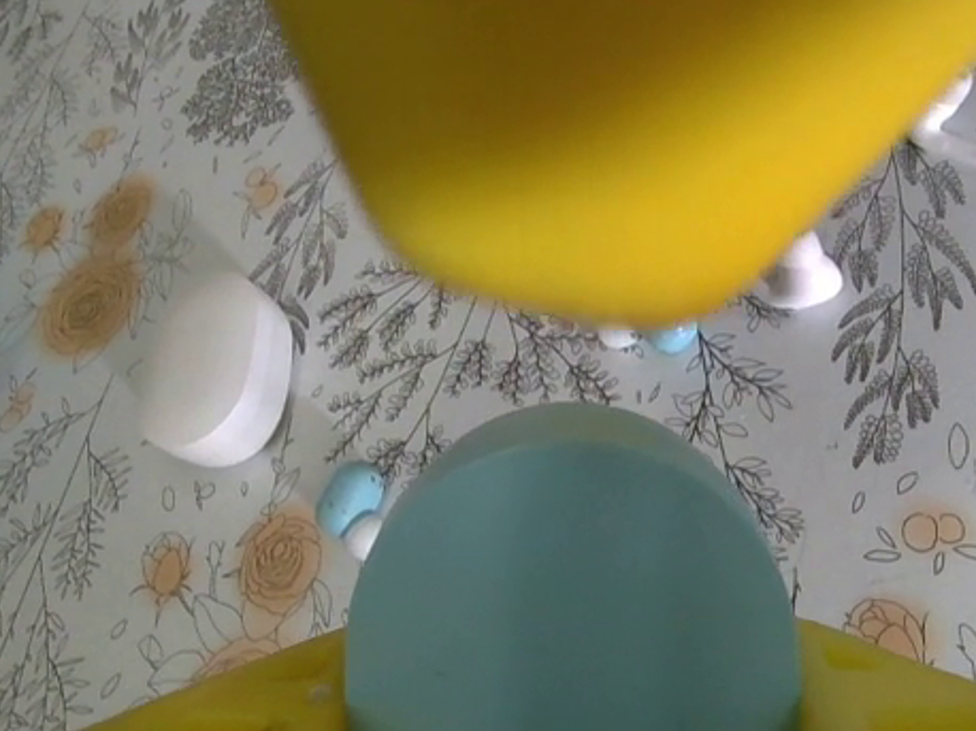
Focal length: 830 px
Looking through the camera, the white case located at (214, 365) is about 24.1 centimetres away.
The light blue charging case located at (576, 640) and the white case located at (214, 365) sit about 20.2 centimetres from each other.
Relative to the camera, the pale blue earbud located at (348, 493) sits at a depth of 22.3 centimetres.
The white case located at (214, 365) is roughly 4.4 centimetres across.
